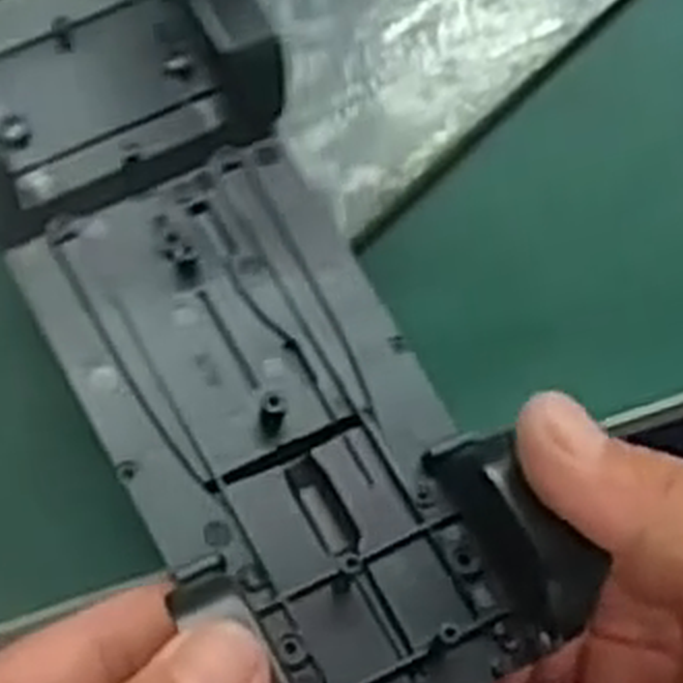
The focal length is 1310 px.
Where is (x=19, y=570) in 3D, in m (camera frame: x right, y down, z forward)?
(-0.082, 0.058, 0.328)

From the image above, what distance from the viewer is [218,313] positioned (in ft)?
0.929

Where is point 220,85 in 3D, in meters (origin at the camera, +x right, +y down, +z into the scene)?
(-0.027, -0.057, 0.301)

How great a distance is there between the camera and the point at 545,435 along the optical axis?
9.75 inches

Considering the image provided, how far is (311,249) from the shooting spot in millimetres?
292

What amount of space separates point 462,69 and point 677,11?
0.216 ft

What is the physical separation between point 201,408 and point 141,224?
4.6 cm

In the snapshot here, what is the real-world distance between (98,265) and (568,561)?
0.382ft

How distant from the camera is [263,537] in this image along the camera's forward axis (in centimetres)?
26.2

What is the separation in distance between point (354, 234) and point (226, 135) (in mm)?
54

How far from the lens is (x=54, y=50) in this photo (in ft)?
0.985

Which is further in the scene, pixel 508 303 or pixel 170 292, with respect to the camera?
pixel 508 303

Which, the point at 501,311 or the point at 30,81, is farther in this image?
the point at 501,311

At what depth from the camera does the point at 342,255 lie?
293mm

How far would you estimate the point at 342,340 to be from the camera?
0.930ft

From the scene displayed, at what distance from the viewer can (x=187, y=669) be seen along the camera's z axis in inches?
8.75

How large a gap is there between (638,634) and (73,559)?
140 millimetres

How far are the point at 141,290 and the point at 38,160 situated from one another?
37 mm

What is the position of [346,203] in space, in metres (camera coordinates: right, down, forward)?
(0.001, -0.035, 0.343)

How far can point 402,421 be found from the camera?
0.909 feet
